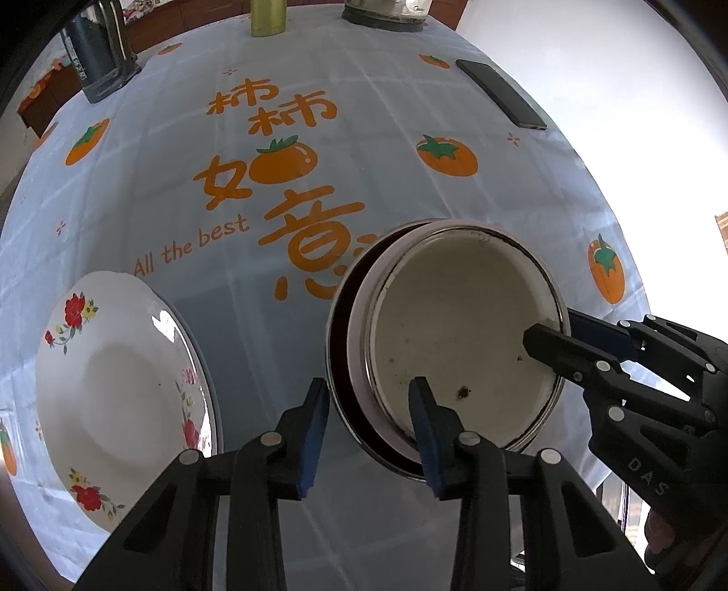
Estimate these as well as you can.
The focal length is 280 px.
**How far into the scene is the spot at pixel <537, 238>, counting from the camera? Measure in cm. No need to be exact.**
22

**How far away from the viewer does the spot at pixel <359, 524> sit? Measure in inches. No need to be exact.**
6

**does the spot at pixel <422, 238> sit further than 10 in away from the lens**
no

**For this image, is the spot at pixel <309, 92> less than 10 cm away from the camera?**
no

